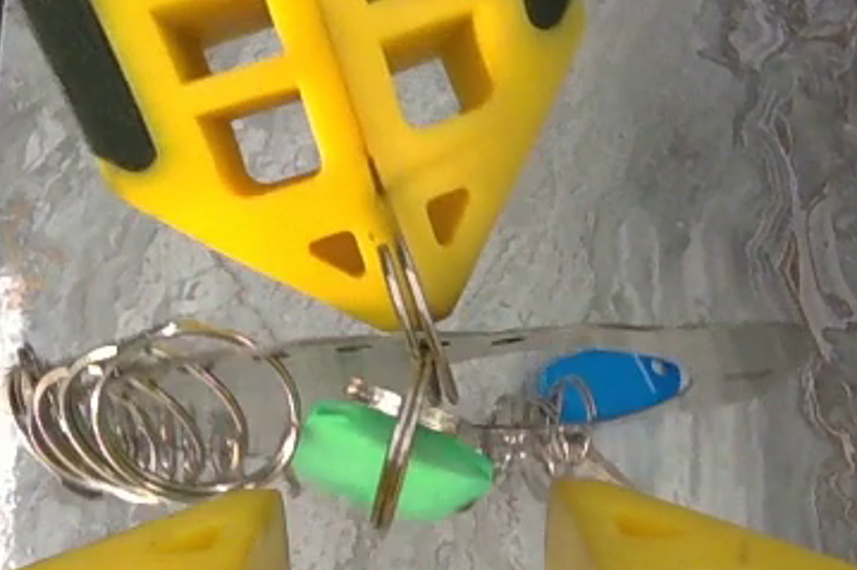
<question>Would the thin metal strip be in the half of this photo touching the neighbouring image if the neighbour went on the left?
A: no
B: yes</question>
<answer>A: no</answer>
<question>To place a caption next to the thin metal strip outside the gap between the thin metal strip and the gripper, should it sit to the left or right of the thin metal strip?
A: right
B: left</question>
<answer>A: right</answer>
